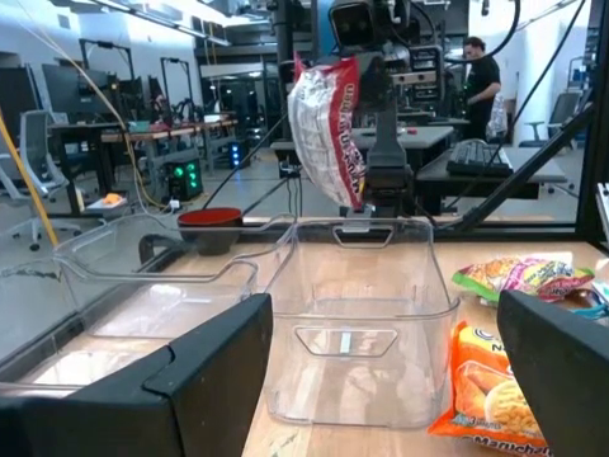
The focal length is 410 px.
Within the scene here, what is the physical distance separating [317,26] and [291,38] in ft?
0.484

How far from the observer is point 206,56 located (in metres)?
5.202

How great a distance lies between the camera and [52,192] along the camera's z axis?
3.665 meters

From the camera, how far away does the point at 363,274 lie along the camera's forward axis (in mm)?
608

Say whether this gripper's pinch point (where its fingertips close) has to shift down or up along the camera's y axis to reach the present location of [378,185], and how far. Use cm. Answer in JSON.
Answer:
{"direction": "up", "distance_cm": 9.7}

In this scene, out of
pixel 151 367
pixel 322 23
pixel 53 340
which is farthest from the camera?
pixel 322 23

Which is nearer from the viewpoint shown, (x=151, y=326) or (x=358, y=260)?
(x=151, y=326)

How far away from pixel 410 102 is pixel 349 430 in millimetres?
317

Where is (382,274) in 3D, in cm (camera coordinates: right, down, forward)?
(11.7, 6.9, 60.1)

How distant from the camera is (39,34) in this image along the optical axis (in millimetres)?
4639

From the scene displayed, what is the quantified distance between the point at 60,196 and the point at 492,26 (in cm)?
509.8

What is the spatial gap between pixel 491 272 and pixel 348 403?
266 mm

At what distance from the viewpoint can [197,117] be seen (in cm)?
512.0

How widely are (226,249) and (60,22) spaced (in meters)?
5.253

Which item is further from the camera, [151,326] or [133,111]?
[133,111]

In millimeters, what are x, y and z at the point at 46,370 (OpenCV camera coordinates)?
(-262, 145, 442)

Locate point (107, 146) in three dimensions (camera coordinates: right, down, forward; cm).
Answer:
(-196.0, -81.9, 432.0)

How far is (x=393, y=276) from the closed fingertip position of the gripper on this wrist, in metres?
0.499

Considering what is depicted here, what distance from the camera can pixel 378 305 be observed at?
519 mm

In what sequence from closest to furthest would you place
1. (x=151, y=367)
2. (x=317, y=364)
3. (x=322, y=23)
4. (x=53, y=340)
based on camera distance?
(x=151, y=367)
(x=317, y=364)
(x=53, y=340)
(x=322, y=23)

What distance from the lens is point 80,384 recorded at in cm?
41.0

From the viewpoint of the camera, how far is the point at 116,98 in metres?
4.342

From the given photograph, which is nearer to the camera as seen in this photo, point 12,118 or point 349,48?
point 349,48

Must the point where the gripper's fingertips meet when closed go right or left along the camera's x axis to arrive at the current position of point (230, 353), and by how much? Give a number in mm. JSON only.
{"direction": "left", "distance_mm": 35}

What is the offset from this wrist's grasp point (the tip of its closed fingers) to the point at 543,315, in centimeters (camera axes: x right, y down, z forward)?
(2.9, -0.2, -2.6)

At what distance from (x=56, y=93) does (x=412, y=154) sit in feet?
12.870

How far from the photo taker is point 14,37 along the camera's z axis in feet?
15.369
